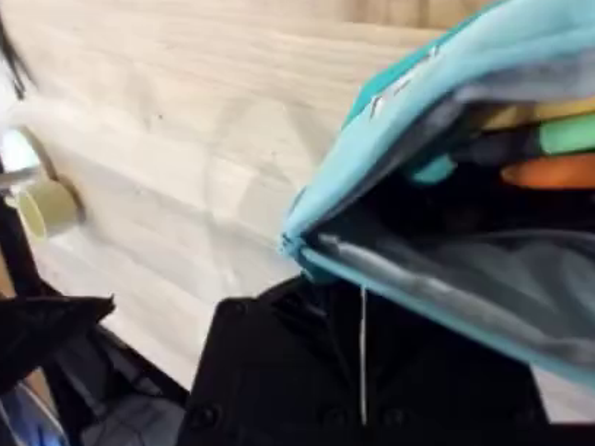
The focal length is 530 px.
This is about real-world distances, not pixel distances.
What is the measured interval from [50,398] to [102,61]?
110.8 centimetres

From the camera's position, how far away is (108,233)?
53.2 cm

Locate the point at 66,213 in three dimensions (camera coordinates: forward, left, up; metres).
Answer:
(0.544, 0.221, 0.009)

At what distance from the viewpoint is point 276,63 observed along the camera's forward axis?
0.936ft

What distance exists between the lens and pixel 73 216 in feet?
1.804

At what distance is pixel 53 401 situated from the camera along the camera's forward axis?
1288 millimetres

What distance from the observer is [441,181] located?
20.7 cm

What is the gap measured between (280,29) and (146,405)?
8.043 feet

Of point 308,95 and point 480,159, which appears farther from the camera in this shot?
point 308,95

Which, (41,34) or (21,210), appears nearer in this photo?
(41,34)

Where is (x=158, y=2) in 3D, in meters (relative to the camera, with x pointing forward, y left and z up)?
(0.340, 0.084, 0.135)

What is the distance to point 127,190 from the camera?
18.44 inches

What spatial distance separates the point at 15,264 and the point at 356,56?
1.022 metres

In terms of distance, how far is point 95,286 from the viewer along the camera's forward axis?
24.21 inches

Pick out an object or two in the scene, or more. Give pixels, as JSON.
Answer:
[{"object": "bag", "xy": [543, 63]}]

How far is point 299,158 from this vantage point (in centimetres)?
29.9

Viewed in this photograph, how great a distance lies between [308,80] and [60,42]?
275 millimetres

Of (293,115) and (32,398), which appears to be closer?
(293,115)
